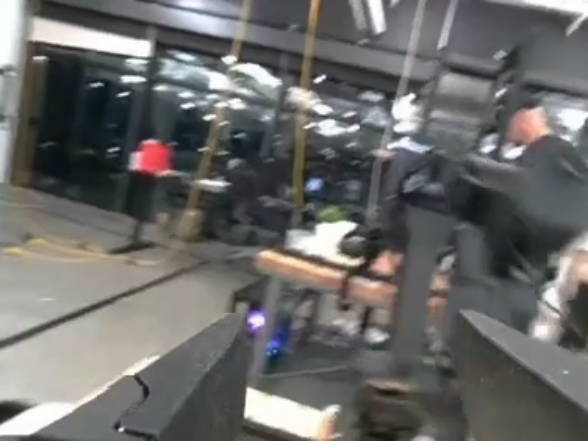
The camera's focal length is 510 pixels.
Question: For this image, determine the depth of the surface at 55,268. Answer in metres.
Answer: 3.853 metres

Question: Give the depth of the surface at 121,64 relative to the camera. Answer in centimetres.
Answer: 541.8 centimetres

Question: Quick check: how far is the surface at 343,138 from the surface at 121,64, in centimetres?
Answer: 244.9 centimetres

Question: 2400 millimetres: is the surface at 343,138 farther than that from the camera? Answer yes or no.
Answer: yes

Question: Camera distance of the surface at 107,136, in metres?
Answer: 5.527 metres

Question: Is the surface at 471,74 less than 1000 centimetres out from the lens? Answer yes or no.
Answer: yes

